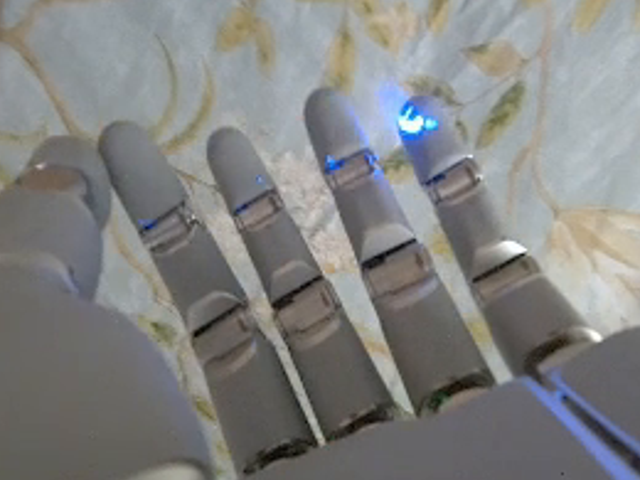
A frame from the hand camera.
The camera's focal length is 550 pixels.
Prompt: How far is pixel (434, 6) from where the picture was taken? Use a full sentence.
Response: Pixel (434, 6) is at a depth of 30.9 centimetres.

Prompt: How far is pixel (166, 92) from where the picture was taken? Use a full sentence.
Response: Pixel (166, 92) is at a depth of 38.0 centimetres.

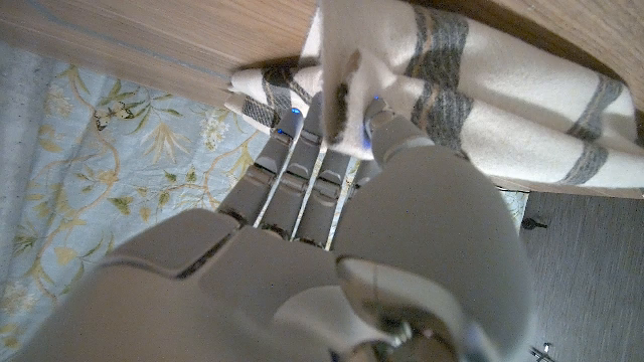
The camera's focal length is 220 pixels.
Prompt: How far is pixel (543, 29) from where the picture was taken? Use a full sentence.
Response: Pixel (543, 29) is at a depth of 16.4 centimetres.

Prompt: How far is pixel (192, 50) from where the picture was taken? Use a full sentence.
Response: Pixel (192, 50) is at a depth of 31.5 centimetres.

